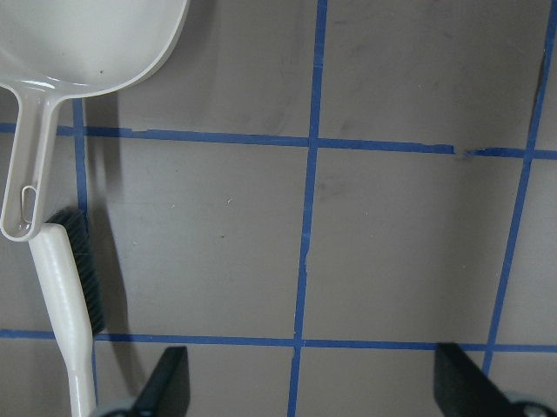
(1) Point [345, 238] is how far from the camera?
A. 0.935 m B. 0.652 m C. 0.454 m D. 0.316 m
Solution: C
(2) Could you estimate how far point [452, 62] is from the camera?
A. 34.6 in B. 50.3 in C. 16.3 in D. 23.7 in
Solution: C
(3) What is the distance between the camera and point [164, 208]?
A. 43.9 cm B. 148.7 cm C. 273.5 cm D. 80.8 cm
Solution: A
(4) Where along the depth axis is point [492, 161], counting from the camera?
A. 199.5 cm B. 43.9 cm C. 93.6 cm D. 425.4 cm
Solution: B
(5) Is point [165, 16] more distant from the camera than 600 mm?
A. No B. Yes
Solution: A
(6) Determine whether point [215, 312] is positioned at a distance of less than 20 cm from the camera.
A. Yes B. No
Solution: B
